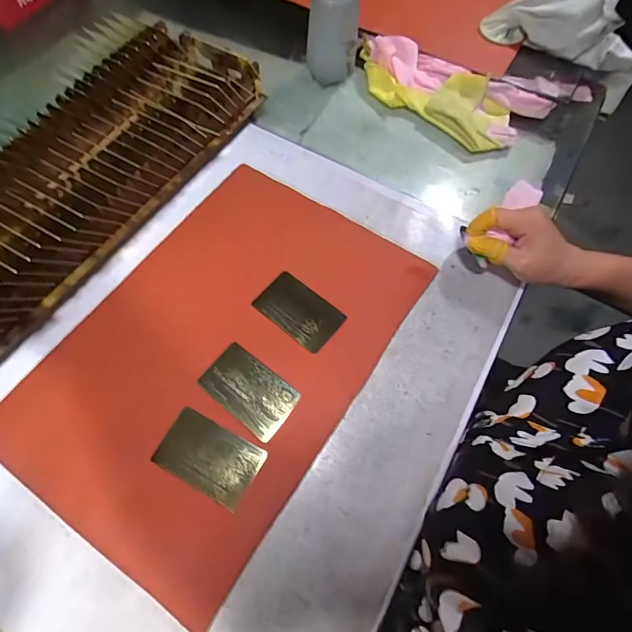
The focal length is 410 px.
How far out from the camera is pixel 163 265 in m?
0.42

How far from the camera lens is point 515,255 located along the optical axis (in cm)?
40.9

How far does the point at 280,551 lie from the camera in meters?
0.33

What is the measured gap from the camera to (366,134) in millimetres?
547

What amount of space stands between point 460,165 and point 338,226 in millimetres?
194

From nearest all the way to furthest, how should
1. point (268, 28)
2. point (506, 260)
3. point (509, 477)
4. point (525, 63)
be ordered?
point (509, 477), point (506, 260), point (525, 63), point (268, 28)

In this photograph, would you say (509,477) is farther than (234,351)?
No

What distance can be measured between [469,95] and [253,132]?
0.954 ft

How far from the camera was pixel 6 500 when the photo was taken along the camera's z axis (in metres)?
0.33

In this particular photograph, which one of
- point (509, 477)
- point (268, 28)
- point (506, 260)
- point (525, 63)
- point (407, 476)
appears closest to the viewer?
point (509, 477)

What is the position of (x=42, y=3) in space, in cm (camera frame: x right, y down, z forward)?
(-44.0, -50.3, 63.6)

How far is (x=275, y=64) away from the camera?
0.61m

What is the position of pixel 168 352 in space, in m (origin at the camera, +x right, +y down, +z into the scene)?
(-0.140, 0.034, 0.386)

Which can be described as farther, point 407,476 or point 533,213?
point 533,213

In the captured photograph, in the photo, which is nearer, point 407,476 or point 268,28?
point 407,476

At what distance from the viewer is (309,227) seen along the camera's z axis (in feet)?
1.46

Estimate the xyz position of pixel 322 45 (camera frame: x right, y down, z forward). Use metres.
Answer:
(0.008, -0.345, 0.521)

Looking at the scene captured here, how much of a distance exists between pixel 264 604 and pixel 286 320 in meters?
0.23

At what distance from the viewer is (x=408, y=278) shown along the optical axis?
436 millimetres

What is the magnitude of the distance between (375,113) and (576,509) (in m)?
0.52

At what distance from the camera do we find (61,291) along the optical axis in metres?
0.40

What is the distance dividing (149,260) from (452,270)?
32.3 cm

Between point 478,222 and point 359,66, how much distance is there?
0.34m
